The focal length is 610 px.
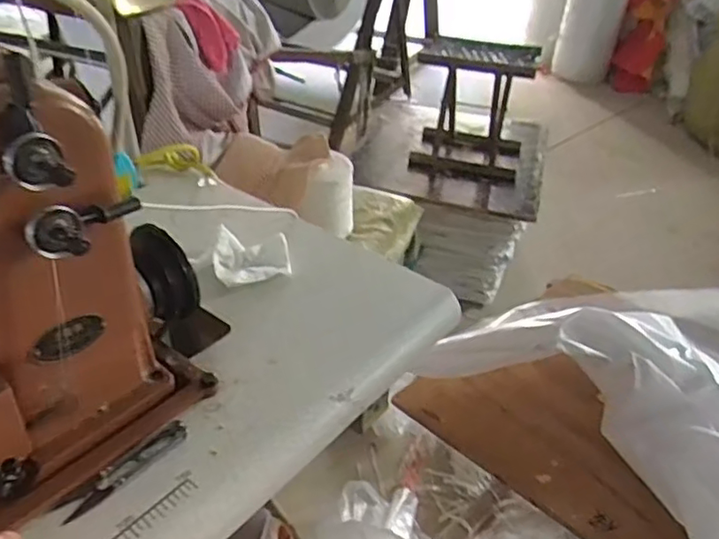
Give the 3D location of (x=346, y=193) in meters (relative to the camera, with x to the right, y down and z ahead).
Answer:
(-0.027, -0.158, 1.252)

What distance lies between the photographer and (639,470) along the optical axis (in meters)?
0.72

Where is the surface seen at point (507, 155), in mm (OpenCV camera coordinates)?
(458, -352, 1880)

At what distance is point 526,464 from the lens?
0.73 meters

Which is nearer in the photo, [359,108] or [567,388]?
[567,388]

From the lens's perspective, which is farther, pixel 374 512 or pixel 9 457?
pixel 374 512

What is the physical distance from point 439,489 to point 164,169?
84.5 cm

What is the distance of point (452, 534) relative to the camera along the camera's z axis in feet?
3.83

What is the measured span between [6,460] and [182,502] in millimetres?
122

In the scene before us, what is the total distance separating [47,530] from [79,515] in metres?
0.02

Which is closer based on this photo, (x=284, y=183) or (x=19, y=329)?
(x=19, y=329)

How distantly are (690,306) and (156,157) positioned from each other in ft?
2.93

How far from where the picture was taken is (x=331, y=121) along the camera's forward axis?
258.6 centimetres

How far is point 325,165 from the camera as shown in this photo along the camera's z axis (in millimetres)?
1202

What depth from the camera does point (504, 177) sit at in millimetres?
1774

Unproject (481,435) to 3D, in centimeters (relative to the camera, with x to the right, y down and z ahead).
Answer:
(15.4, 20.9, 76.5)

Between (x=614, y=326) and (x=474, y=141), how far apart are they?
1294 mm

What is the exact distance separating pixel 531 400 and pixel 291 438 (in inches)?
16.65

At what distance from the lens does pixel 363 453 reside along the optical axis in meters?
1.36

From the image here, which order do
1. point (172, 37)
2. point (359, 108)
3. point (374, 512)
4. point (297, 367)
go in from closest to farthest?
point (297, 367) → point (374, 512) → point (172, 37) → point (359, 108)

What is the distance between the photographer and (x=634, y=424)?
28.65 inches

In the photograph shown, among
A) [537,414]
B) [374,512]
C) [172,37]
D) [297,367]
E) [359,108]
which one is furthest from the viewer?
[359,108]

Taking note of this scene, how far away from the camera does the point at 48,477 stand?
440 mm
